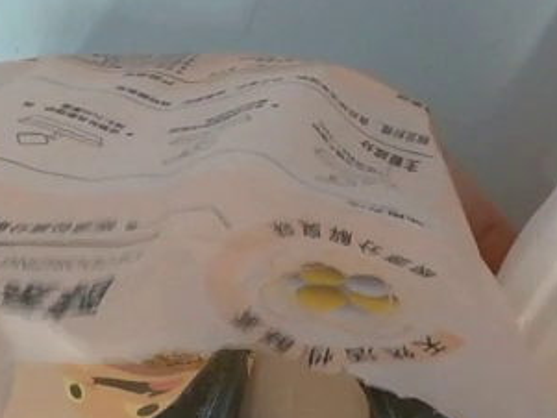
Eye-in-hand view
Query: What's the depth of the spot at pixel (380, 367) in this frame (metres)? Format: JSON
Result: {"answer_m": 0.112}
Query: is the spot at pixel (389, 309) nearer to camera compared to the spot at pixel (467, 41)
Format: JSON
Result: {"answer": true}
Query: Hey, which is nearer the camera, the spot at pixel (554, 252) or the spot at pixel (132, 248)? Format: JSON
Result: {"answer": "spot at pixel (132, 248)"}
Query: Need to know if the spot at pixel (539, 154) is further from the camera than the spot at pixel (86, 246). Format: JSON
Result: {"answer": true}
